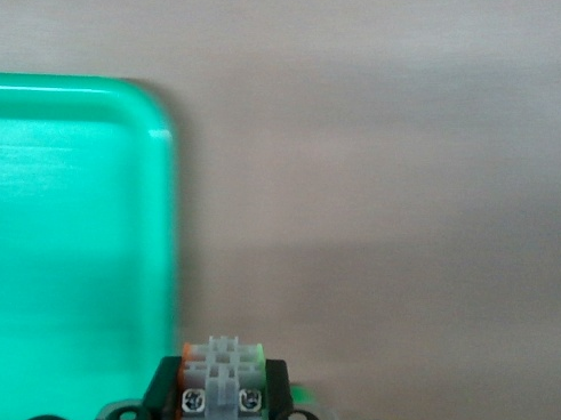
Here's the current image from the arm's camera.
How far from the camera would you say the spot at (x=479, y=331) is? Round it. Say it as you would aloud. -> Twenty-eight centimetres
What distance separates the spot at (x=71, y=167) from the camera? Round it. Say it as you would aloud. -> Twenty-two centimetres
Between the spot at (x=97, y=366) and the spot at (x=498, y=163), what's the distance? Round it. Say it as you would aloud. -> Twenty-six centimetres
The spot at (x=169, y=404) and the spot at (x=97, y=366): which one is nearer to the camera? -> The spot at (x=169, y=404)
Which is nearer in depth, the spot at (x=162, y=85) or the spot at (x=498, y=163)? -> The spot at (x=162, y=85)
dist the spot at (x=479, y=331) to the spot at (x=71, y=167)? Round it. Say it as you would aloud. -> Twenty-six centimetres
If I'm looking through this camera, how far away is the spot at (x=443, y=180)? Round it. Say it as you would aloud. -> Twenty-five centimetres
